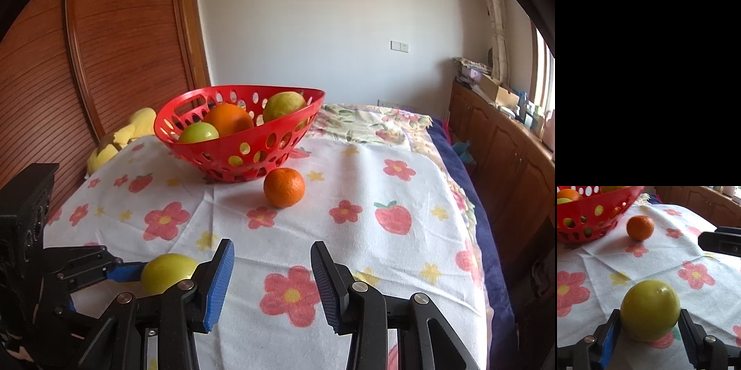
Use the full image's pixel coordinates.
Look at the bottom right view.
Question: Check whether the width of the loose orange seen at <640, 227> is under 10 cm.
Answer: Yes

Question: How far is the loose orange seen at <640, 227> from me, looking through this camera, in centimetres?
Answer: 20.2 cm

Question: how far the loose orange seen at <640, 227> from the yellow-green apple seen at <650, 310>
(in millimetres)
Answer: 148 mm

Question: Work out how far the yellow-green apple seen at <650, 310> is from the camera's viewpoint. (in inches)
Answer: 3.7 in

